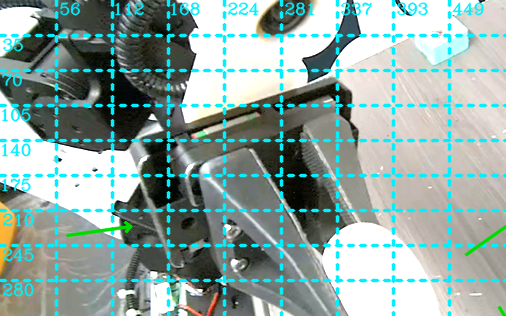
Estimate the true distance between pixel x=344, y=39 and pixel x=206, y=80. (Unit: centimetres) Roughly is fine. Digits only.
58
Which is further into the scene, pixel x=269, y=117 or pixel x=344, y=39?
pixel x=344, y=39
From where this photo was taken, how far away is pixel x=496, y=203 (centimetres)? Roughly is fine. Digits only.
40
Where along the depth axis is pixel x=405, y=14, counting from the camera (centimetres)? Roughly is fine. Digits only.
69
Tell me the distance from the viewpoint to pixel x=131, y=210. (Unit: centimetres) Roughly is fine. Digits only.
41
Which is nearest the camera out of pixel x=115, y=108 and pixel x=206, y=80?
pixel x=206, y=80
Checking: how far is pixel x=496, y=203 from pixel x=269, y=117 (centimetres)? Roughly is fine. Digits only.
33
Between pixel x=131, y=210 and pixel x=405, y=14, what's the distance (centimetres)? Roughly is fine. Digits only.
54
